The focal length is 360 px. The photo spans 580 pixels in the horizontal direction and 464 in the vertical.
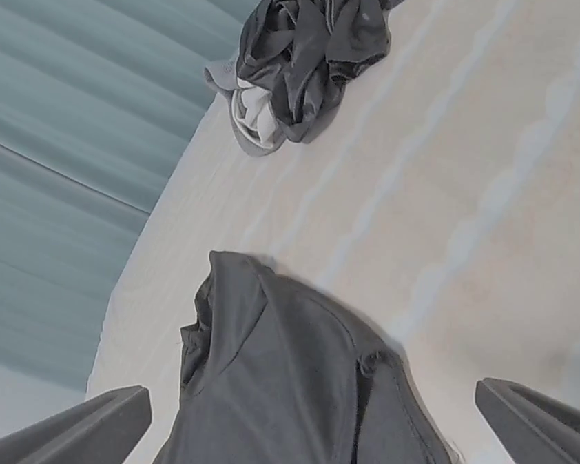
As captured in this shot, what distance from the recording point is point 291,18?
0.339 meters

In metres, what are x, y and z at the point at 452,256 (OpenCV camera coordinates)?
(0.078, 0.012, 0.161)

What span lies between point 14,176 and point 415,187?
1.828m

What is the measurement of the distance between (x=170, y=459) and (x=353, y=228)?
0.301 metres

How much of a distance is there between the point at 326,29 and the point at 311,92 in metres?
0.075

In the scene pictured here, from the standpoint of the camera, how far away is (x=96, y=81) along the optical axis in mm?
1305

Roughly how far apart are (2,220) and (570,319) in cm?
206.7

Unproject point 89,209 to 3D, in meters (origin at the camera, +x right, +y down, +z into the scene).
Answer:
(-0.963, -0.097, 1.581)

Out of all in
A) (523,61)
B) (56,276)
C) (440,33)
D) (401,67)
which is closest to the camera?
(523,61)

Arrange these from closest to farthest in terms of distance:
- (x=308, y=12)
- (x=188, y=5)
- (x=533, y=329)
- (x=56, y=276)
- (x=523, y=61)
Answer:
(x=533, y=329)
(x=523, y=61)
(x=308, y=12)
(x=188, y=5)
(x=56, y=276)

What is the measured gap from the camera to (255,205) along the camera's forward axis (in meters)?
0.406

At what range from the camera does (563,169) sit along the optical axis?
12.5cm

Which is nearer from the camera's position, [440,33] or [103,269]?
[440,33]

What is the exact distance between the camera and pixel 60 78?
1261 mm

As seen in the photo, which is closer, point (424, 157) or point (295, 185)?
point (424, 157)

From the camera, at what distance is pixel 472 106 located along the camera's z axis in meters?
0.182

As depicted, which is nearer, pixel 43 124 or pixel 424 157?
pixel 424 157

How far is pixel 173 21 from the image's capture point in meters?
1.261

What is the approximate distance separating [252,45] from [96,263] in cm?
173.9

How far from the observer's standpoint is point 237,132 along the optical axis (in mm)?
445

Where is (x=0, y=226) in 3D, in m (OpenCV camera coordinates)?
(-1.454, -0.010, 1.502)

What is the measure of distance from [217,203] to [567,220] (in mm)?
484

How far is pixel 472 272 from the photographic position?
149 millimetres
